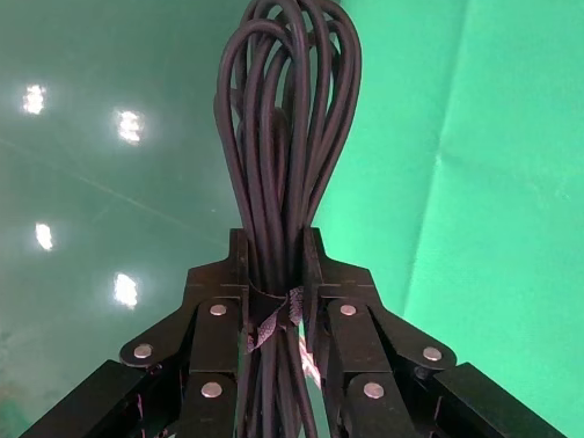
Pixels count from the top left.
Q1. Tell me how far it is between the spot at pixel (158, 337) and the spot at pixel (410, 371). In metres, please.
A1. about 0.056 metres

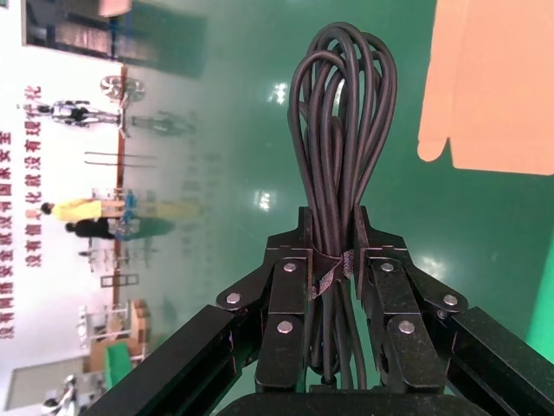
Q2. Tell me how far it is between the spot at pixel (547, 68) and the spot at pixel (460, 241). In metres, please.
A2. about 0.234 metres

